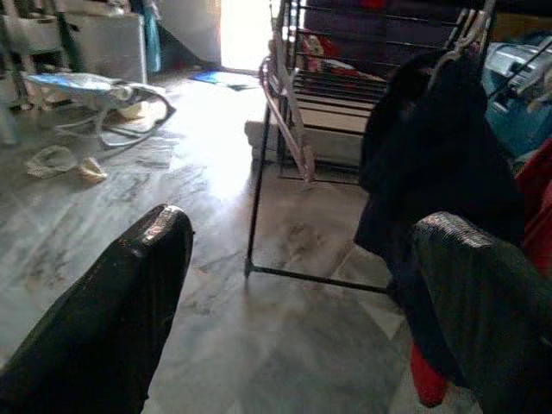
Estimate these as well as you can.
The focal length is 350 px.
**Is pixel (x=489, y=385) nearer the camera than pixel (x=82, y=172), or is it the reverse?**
Pixel (x=489, y=385)

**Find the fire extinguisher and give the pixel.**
Fire extinguisher not visible

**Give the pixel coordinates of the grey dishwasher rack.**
Grey dishwasher rack not found

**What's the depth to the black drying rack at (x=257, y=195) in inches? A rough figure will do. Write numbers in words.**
Thirty-nine inches

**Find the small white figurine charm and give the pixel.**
Not in view

